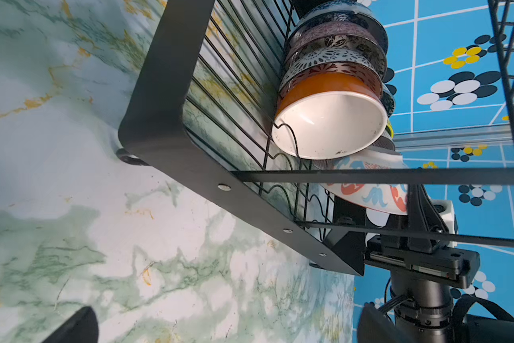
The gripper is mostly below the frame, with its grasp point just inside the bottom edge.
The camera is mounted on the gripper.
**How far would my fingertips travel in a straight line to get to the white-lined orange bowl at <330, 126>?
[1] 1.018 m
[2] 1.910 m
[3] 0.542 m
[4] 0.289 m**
[4]

